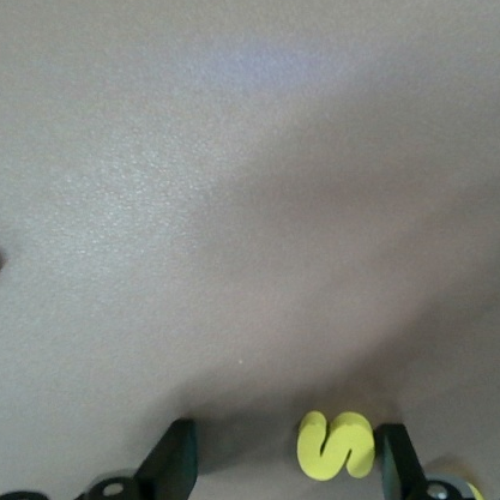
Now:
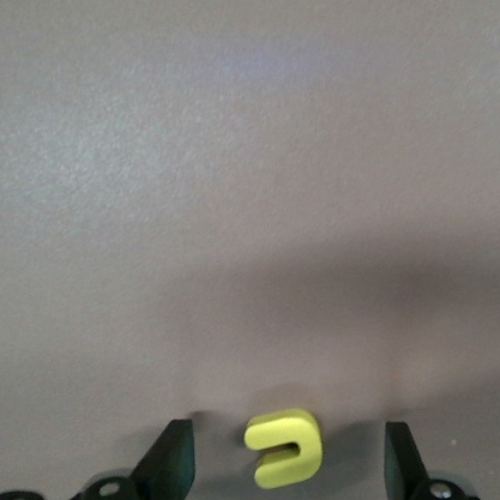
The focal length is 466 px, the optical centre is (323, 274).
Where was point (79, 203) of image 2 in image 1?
[168, 372]
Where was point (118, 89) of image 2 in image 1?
[159, 253]
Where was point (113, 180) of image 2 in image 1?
[190, 340]
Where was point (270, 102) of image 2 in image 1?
[310, 204]
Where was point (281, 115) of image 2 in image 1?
[326, 213]
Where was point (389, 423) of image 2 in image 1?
on the gripper
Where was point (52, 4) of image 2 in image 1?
[66, 200]
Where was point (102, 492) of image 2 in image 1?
on the gripper
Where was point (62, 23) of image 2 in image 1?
[83, 213]
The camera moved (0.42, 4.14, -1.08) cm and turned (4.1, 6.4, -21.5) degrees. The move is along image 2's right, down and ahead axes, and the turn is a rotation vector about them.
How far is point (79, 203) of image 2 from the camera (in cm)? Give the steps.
Same point in image 1: (168, 372)
Lens distortion: small
Corrected for the turn = (168, 372) rotated by (-4.1, -6.4, 21.5) degrees = (73, 334)
Parallax in y = 334 − 203 = 131 px
Pixels from centre = 334 − 274 = 60 px
Depth = (focal length × move down − pixels from centre × move ahead) ÷ parallax = (466 × 4.14 − 60 × (-1.08)) ÷ 131 = (1929.24 − (-64.8)) ÷ 131 = 1994.04 ÷ 131 = 15.2 cm
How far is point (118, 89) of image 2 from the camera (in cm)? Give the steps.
Same point in image 1: (159, 253)
Lens distortion: small
Corrected for the turn = (159, 253) rotated by (-4.1, -6.4, 21.5) degrees = (114, 214)
Parallax in y = 214 − 89 = 125 px
Pixels from centre = 214 − 274 = -60 px
Depth = (focal length × move down − pixels from centre × move ahead) ÷ parallax = (466 × 4.14 − (-60) × (-1.08)) ÷ 125 = (1929.24 − 64.8) ÷ 125 = 1864.44 ÷ 125 = 14.9 cm
